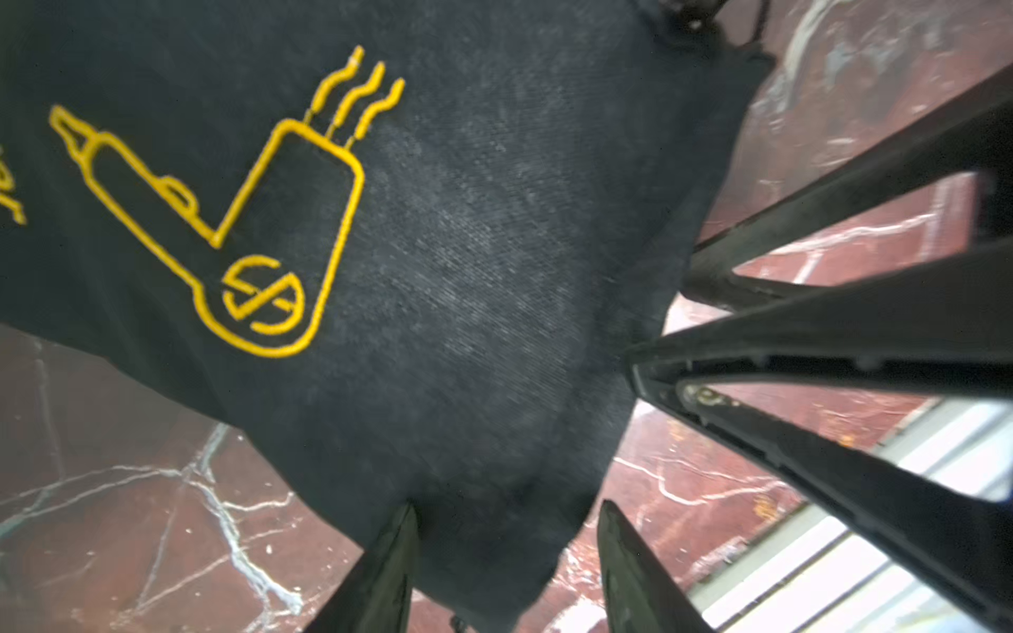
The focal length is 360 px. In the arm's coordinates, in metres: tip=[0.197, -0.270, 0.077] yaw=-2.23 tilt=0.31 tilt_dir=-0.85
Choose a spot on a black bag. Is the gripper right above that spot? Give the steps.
Black bag: at (483, 264)
Where the gripper would land: (505, 504)
Offset right in the picture ≈ -0.006 m
Offset up in the picture ≈ 0.063 m
Picture right, in the arm's axes = (cos(yaw), sin(yaw)) = (cos(-2.23), sin(-2.23)) = (-0.612, -0.790)
Picture up, in the arm's axes = (-sin(yaw), cos(yaw)) = (0.790, -0.612)
Move = offset right × picture right + offset up × picture up = -0.006 × (-0.612, -0.790) + 0.063 × (0.790, -0.612) = (0.053, -0.034) m
Target = tip + move = (0.197, -0.270) + (0.053, -0.034) = (0.250, -0.304) m
Length of the move = √(0.053² + (-0.034)²) = 0.063 m
Lined up (within 0.02 m)? 0.063 ≥ 0.02, so no
